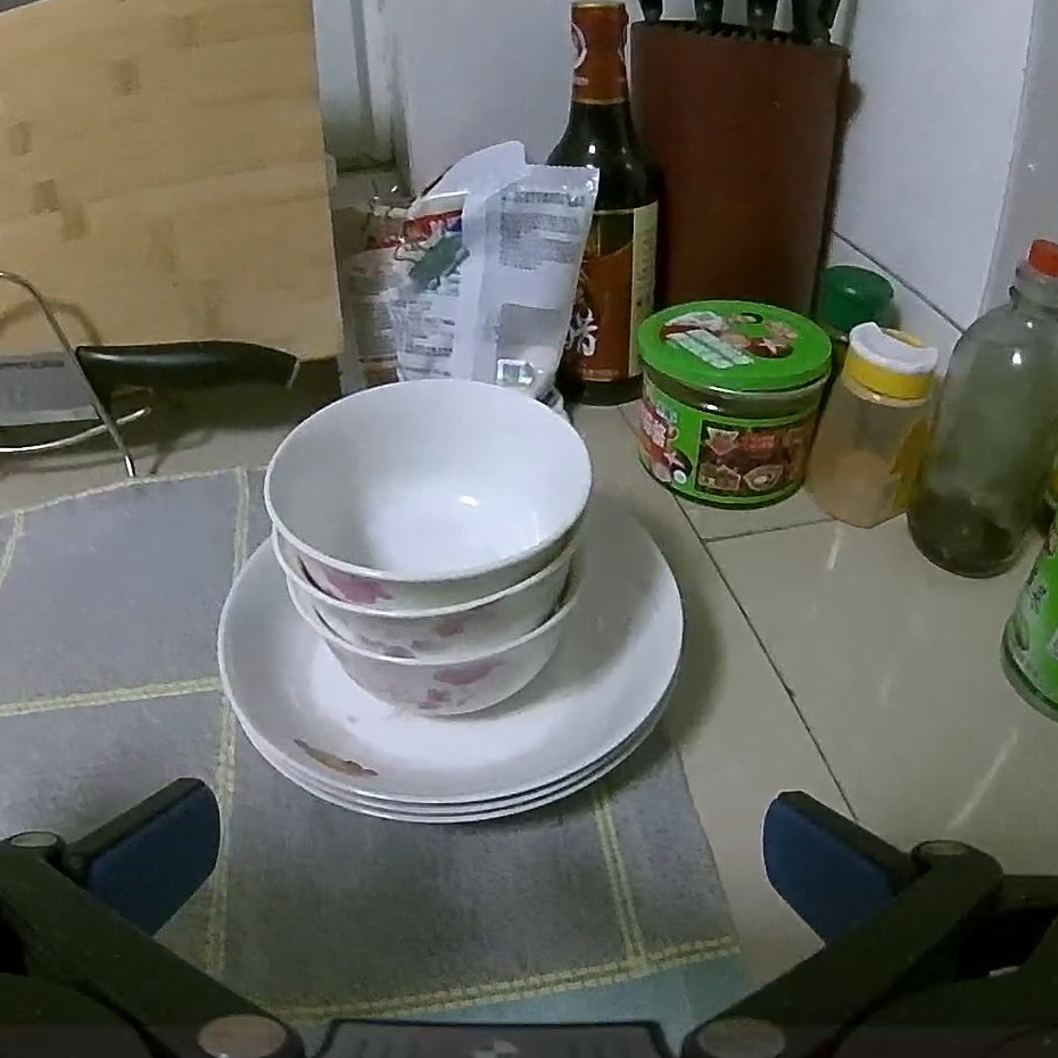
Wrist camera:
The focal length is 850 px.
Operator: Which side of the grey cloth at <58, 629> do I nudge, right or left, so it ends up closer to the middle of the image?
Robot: left
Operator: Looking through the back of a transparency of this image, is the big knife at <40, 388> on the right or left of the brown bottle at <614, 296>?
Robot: right
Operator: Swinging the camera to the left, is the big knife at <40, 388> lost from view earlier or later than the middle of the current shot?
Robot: later
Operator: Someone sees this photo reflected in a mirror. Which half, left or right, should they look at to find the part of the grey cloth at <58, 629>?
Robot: right
